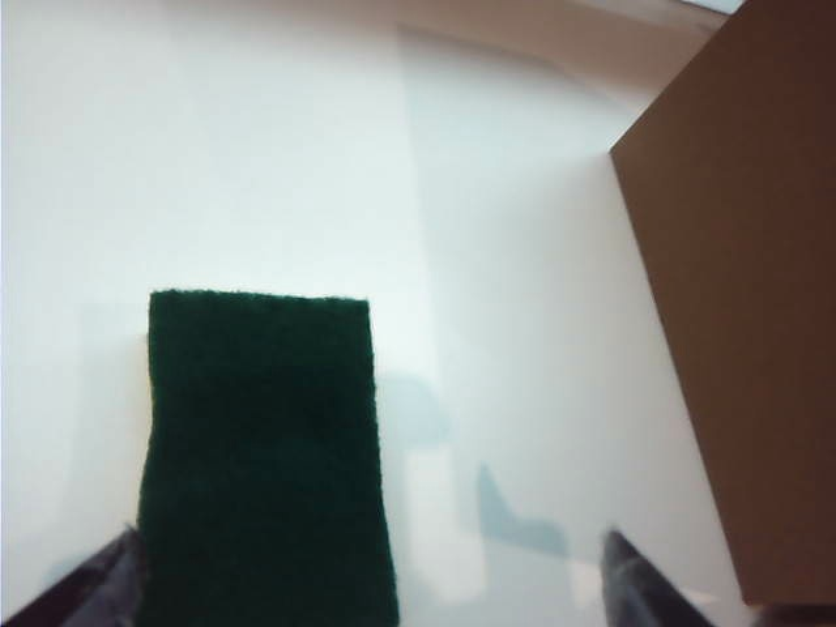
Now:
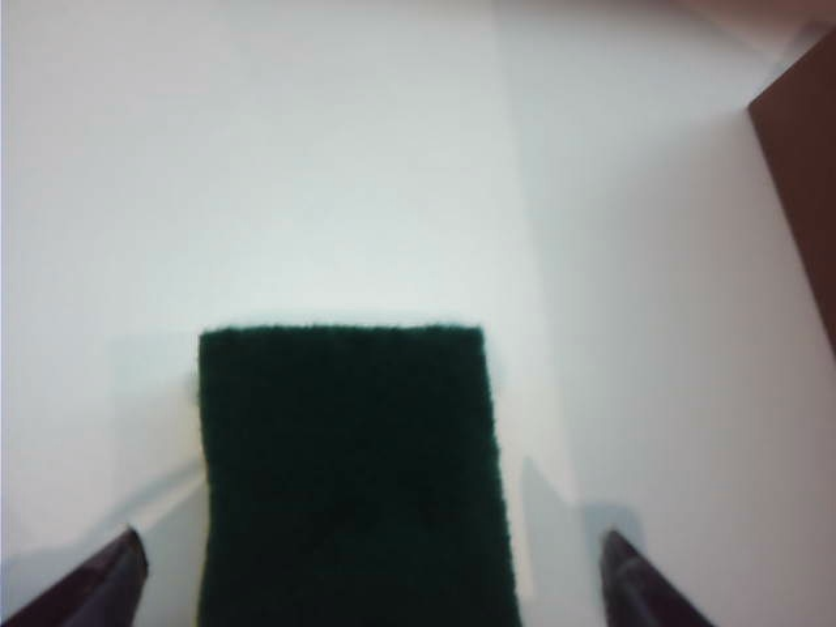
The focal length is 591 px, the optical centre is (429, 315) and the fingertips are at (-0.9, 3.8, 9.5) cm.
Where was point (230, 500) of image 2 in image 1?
[168, 413]
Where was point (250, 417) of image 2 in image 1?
[185, 350]
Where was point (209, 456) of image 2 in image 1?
[154, 380]
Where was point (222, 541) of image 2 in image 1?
[161, 441]
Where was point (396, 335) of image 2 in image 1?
[302, 302]
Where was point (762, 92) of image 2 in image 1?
[615, 139]
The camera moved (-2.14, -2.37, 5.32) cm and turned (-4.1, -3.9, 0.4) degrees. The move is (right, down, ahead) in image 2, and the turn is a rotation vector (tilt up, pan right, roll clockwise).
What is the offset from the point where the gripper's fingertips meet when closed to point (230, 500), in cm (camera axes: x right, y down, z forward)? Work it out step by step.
Same point in image 1: (168, 413)
Lens distortion: small
Without the rotation = (168, 413) rotated by (4.1, 3.9, -0.4) degrees = (217, 370)
Parallax in y = 370 - 500 = -130 px
Pixels from centre = 370 - 315 = 55 px
Depth = (focal length * move down - pixels from centre * move ahead) / parallax = (591 * (-2.37) - 55 * 5.32) / (-130) = (-1400.67 - 292.6) / (-130) = -1693.27 / (-130) = 13.0 cm
Right of the camera = (x - centre x) * depth / focal length = (230 - 429) * 13.0 / 591 = -4.4 cm
Down from the camera = (y - centre y) * depth / focal length = (500 - 315) * 13.0 / 591 = 4.1 cm
From the fingertips = (right, down, depth) - fingertips = (-4.4, 4.1, 13.0) - (-0.9, 3.8, 9.5) = (-3.5, 0.3, 3.5) cm
Between the fingers? no
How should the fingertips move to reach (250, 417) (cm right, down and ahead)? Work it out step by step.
Same point in image 1: (185, 350)
Lens distortion: small
Without the rotation = (185, 350) rotated by (4.1, 3.9, -0.4) degrees = (231, 309)
Parallax in y = 309 - 417 = -108 px
Pixels from centre = 309 - 315 = -6 px
Depth = (focal length * move down - pixels from centre * move ahead) / parallax = (591 * (-2.37) - (-6) * 5.32) / (-108) = (-1400.67 - (-31.92)) / (-108) = -1368.75 / (-108) = 12.7 cm
Right of the camera = (x - centre x) * depth / focal length = (250 - 429) * 12.7 / 591 = -3.8 cm
Down from the camera = (y - centre y) * depth / focal length = (417 - 315) * 12.7 / 591 = 2.2 cm
From the fingertips = (right, down, depth) - fingertips = (-3.8, 2.2, 12.7) - (-0.9, 3.8, 9.5) = (-2.9, -1.6, 3.2) cm
Between the fingers? no
